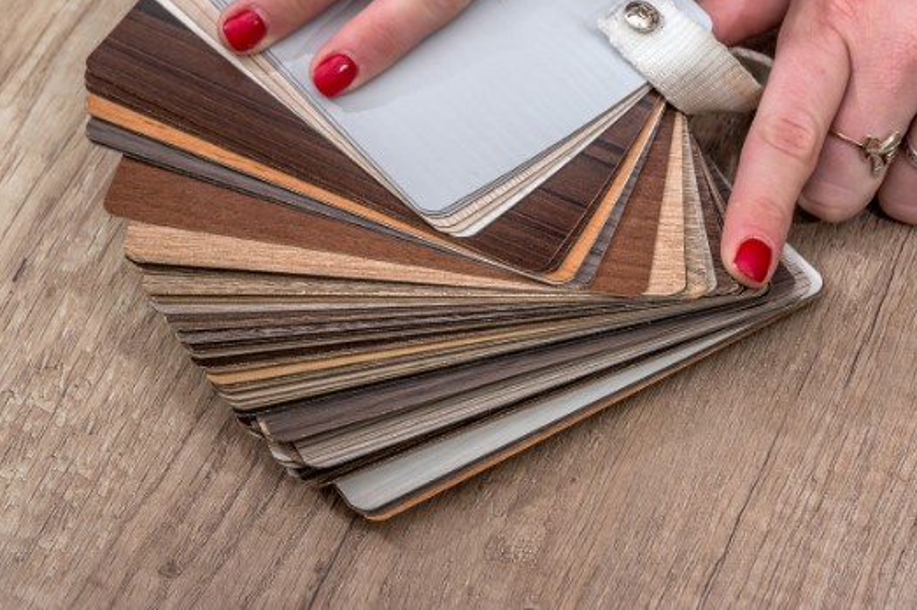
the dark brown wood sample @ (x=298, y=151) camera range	44.4 cm
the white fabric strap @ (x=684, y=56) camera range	45.2 cm
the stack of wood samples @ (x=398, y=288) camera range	42.6 cm
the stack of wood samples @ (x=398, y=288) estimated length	17.2 cm
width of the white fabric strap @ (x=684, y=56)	2.0 cm
